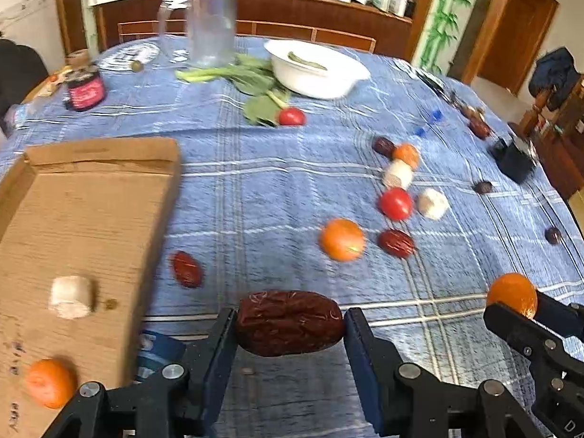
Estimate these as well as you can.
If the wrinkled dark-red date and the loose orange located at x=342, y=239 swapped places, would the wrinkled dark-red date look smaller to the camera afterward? Yes.
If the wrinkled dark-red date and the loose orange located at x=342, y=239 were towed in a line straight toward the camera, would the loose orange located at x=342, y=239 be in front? No.
